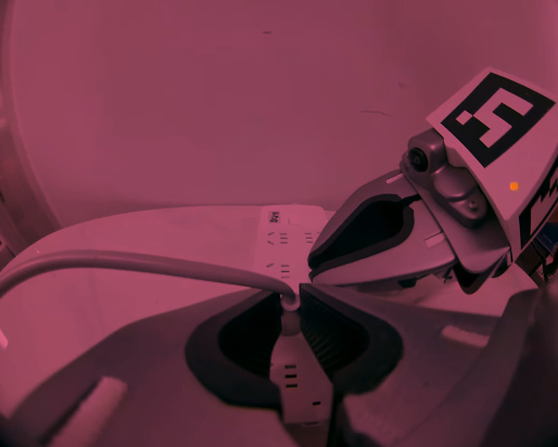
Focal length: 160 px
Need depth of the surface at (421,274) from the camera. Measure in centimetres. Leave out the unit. 7.7
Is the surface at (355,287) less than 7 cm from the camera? No.
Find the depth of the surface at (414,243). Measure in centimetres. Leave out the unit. 8.6
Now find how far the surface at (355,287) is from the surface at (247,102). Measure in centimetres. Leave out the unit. 23.3
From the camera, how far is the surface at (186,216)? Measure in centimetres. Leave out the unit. 25.6
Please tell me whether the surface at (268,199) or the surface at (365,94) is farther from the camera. surface at (268,199)
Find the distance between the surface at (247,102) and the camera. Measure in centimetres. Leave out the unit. 17.7
